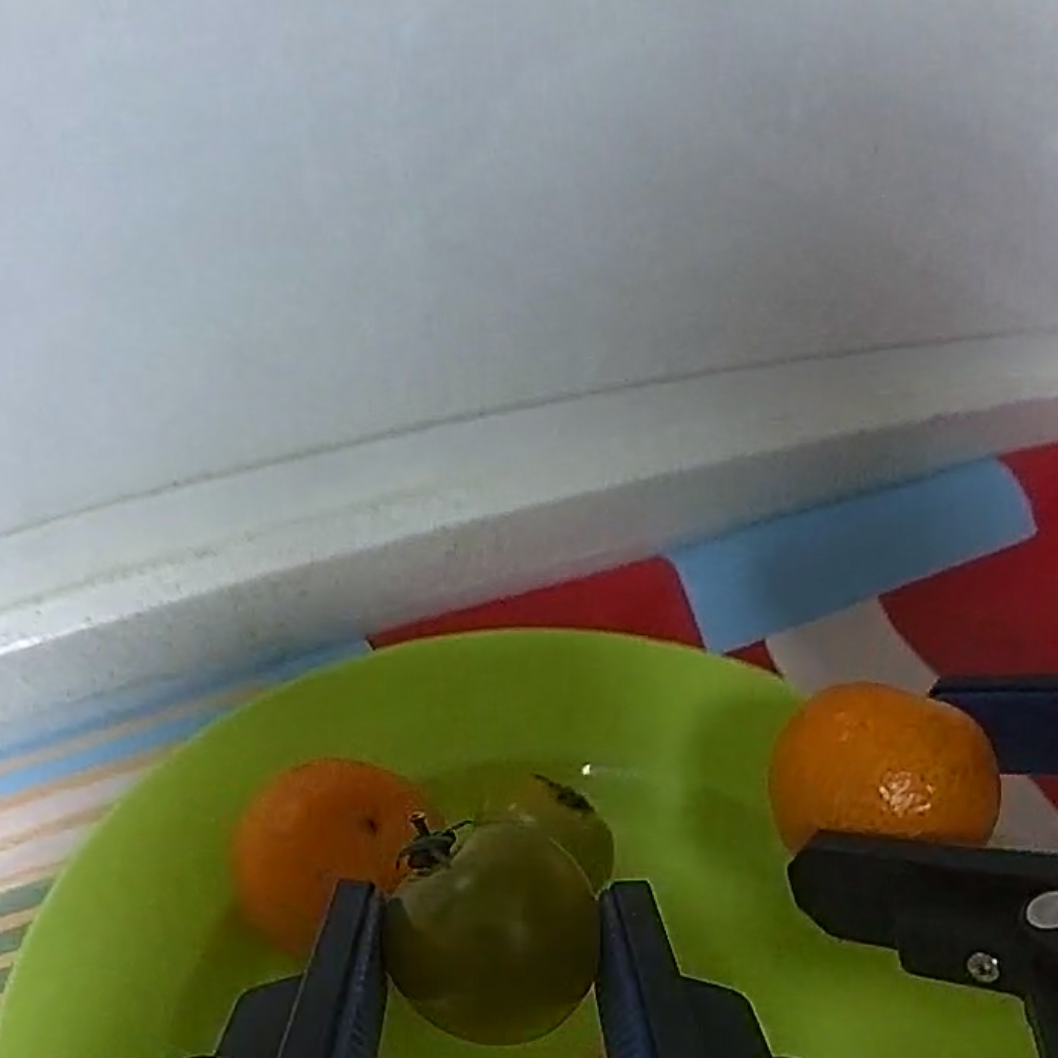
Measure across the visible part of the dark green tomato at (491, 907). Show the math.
Actual size ≈ 2.7 cm
Opposite edges: (491, 821), (491, 1043)
Size in the image = 1043 − 821 = 222 px
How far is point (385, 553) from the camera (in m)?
0.218
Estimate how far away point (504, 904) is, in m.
0.105
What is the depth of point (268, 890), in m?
0.162
